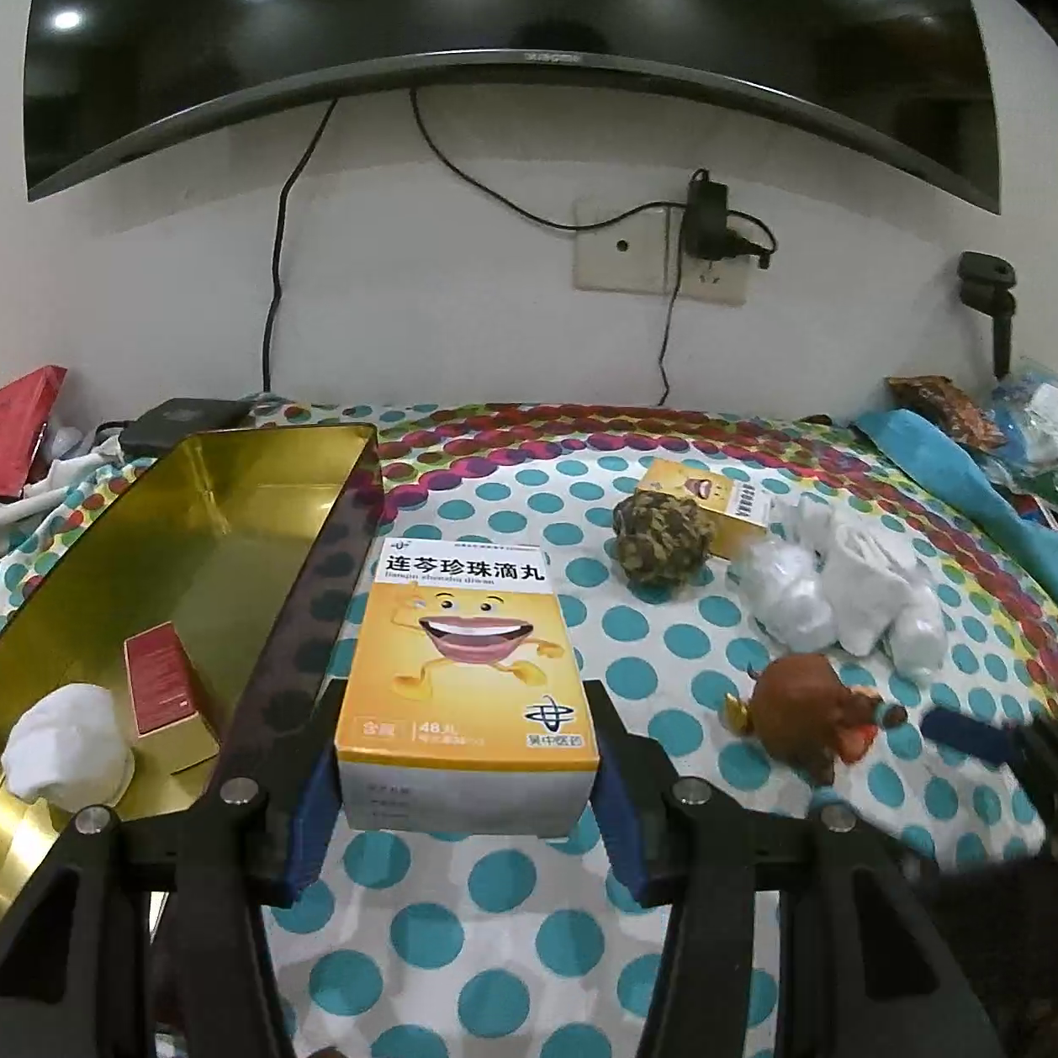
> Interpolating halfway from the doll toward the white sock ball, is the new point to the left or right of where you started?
left
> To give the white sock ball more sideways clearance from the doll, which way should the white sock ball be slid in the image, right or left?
left
